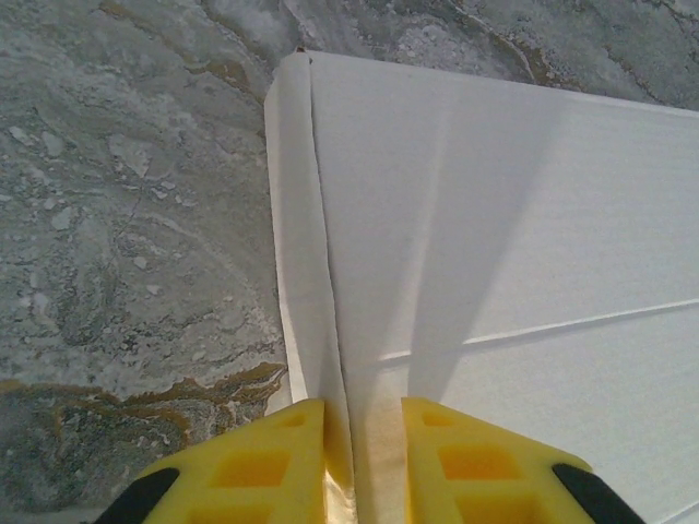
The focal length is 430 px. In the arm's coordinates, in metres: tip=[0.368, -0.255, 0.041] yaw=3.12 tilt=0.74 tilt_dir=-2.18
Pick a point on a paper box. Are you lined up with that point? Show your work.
Paper box: pixel (486, 239)
Where the gripper would land, going straight down: (341, 415)
Offset right in the picture ~ 0.048 m
Offset up in the picture ~ 0.047 m
Picture right, in the arm's axes = (cos(yaw), sin(yaw)) = (cos(3.12), sin(3.12)) = (-1.000, 0.022)
Picture up, in the arm's axes = (-sin(yaw), cos(yaw)) = (-0.022, -1.000)
Move = offset right * picture right + offset up * picture up = 0.048 * (-1.000, 0.022) + 0.047 * (-0.022, -1.000) = (-0.049, -0.046) m
New position = tip + move = (0.368, -0.255) + (-0.049, -0.046) = (0.319, -0.301) m
Length of the move = sqrt((-0.049)**2 + (-0.046)**2) = 0.067 m
Lined up (within 0.02 m)? 0.067 >= 0.02, so no
